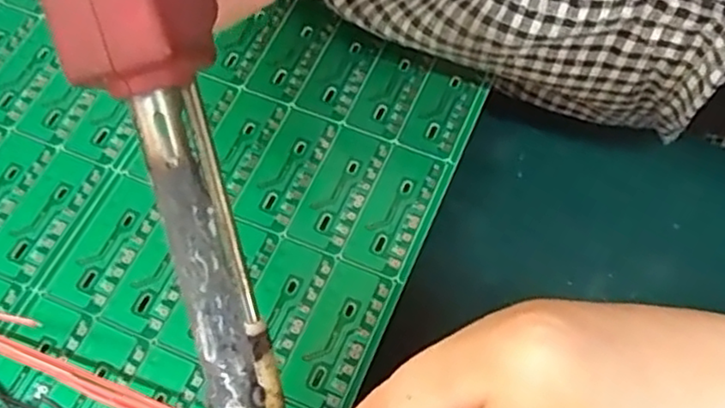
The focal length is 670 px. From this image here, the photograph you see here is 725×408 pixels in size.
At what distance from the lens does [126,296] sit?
210mm

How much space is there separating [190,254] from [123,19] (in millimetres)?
53

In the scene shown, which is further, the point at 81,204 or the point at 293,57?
the point at 293,57

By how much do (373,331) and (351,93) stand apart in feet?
0.300

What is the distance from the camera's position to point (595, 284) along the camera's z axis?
243 millimetres

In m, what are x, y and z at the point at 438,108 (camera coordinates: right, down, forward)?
(0.028, -0.034, 0.244)

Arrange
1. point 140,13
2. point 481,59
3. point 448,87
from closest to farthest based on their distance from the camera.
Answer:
point 140,13 → point 481,59 → point 448,87

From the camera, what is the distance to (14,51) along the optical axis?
10.10 inches

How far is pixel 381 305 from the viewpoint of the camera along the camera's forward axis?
8.21 inches

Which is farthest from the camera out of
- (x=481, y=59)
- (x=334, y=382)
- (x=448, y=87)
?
(x=448, y=87)

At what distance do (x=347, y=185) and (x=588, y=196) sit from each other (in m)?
0.102

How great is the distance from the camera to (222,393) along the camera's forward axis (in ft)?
0.522

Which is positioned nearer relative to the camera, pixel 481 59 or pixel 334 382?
pixel 334 382

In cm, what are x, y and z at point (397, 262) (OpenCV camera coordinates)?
(1.2, 2.0, 21.5)

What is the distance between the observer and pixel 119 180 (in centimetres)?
23.1

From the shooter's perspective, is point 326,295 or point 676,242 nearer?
point 326,295

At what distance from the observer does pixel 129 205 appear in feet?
0.738

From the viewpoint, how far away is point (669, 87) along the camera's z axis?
8.20 inches

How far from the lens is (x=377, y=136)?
0.783 feet

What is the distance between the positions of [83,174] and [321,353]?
105 mm

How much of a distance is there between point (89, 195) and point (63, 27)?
3.70 inches

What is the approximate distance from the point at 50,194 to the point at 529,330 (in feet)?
0.565

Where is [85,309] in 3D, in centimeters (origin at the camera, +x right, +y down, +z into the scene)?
(-8.6, 3.3, 20.7)
